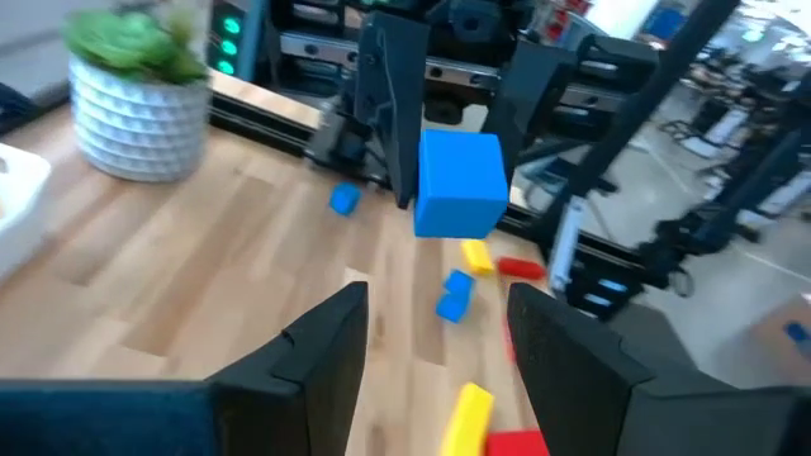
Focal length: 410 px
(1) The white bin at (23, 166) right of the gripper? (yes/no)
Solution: no
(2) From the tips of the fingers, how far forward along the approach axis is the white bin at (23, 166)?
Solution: 25.4 centimeters
